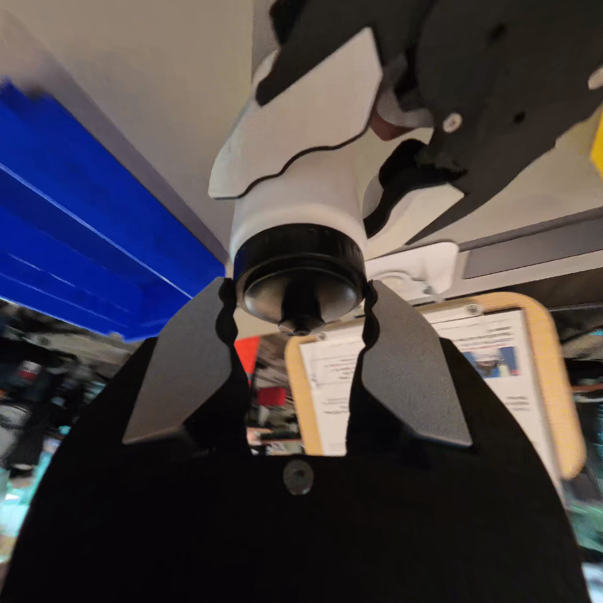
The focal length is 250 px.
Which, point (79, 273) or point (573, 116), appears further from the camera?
point (79, 273)

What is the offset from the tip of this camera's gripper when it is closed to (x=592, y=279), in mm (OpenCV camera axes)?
(1956, -136, 1559)

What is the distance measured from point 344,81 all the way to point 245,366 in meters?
2.021

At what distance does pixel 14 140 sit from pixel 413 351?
11.40 inches

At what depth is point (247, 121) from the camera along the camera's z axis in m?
0.094

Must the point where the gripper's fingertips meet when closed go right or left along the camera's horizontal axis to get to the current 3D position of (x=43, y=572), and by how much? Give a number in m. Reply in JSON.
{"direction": "left", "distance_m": 0.041}

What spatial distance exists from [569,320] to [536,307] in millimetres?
2870

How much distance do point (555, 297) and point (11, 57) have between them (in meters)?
2.749

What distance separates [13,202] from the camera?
30.6 centimetres

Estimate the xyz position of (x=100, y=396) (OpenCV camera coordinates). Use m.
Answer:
(-0.054, 0.025, 0.068)

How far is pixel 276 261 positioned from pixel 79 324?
0.425 meters

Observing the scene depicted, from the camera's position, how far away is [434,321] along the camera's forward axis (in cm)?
31.6

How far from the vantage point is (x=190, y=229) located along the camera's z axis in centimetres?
35.7

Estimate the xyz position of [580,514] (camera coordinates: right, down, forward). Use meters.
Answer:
(4.404, 3.363, 3.993)

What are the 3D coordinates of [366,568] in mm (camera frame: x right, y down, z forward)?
(10, 41, 39)

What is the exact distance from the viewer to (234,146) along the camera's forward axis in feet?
0.340

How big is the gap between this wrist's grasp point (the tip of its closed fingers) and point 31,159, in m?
0.224

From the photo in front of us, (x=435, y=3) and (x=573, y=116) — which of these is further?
(x=573, y=116)

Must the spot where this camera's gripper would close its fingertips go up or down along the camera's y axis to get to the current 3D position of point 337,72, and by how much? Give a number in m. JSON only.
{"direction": "up", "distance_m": 0.063}

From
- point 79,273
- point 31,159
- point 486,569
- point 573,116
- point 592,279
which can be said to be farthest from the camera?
point 592,279

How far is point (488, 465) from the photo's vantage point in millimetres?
55

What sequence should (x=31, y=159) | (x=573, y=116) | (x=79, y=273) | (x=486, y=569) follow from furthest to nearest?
(x=79, y=273) → (x=31, y=159) → (x=573, y=116) → (x=486, y=569)

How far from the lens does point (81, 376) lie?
3395 millimetres

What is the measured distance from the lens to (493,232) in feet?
1.230

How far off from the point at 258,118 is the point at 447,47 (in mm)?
61

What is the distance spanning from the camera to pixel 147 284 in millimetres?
465

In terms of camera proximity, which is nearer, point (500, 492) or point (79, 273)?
point (500, 492)
